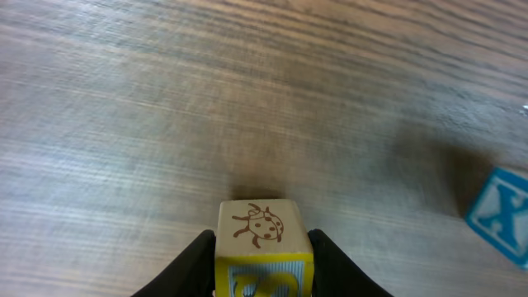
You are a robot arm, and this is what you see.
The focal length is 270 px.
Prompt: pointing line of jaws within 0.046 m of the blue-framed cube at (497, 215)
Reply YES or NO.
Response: NO.

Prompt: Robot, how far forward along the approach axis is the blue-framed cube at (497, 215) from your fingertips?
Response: Approx. 1.7 cm.

